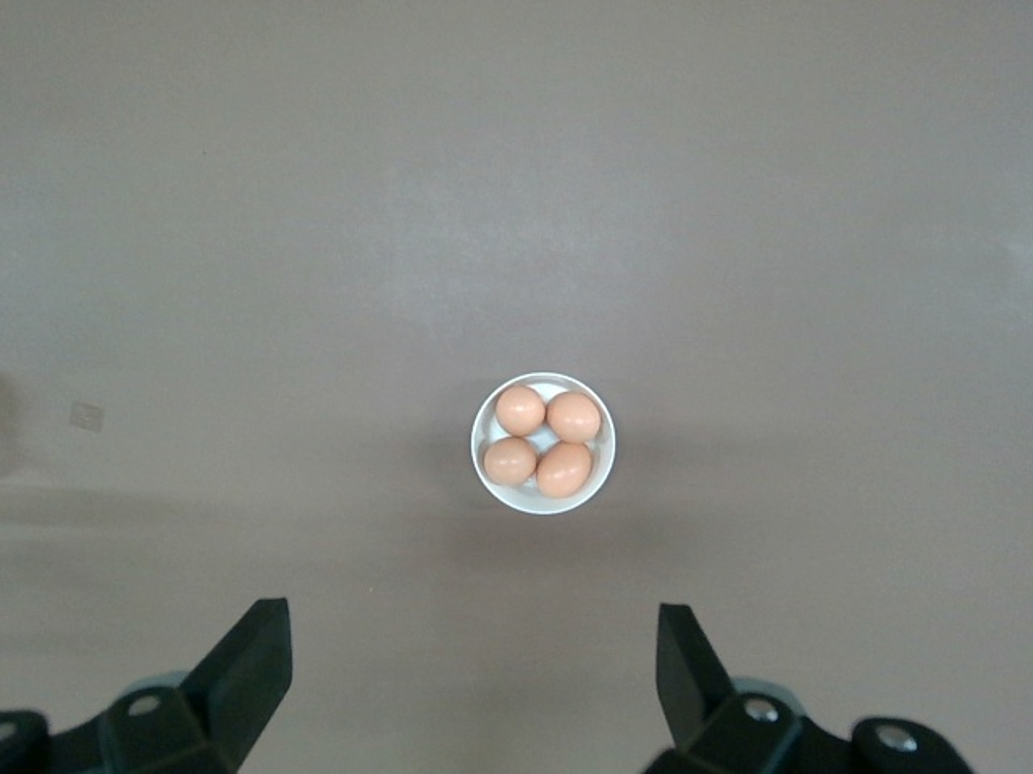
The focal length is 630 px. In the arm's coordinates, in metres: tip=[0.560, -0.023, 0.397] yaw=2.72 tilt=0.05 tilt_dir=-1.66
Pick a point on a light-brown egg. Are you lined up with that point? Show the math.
Light-brown egg: at (510, 458)
Spot straight below the gripper: (510, 432)
Gap right in the image ≈ 0.000 m
Gap up in the image ≈ -0.022 m
Image right, in the arm's axes = (cos(yaw), sin(yaw)) = (cos(2.72), sin(2.72)) = (-0.912, 0.409)
Image up, in the arm's axes = (-sin(yaw), cos(yaw)) = (-0.409, -0.912)
Move = gap right · image right + gap up · image up = 0.000 · (-0.912, 0.409) + (-0.022) · (-0.409, -0.912) = (0.009, 0.020) m
Target = tip + move = (0.560, -0.023) + (0.009, 0.020) = (0.569, -0.003) m
Distance to move = √(0.009² + 0.020²) = 0.022 m
Lined up (within 0.02 m)? 0.022 ≥ 0.02, so no
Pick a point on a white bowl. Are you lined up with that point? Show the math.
White bowl: at (525, 499)
Spot straight below the gripper: (510, 432)
Gap right in the image ≈ 0.012 m
Gap up in the image ≈ -0.058 m
Image right, in the arm's axes = (cos(yaw), sin(yaw)) = (cos(2.72), sin(2.72)) = (-0.912, 0.409)
Image up, in the arm's axes = (-sin(yaw), cos(yaw)) = (-0.409, -0.912)
Move = gap right · image right + gap up · image up = 0.012 · (-0.912, 0.409) + (-0.058) · (-0.409, -0.912) = (0.013, 0.058) m
Target = tip + move = (0.560, -0.023) + (0.013, 0.058) = (0.573, 0.035) m
Distance to move = √(0.013² + 0.058²) = 0.059 m
Lined up (within 0.02 m)? 0.059 ≥ 0.02, so no
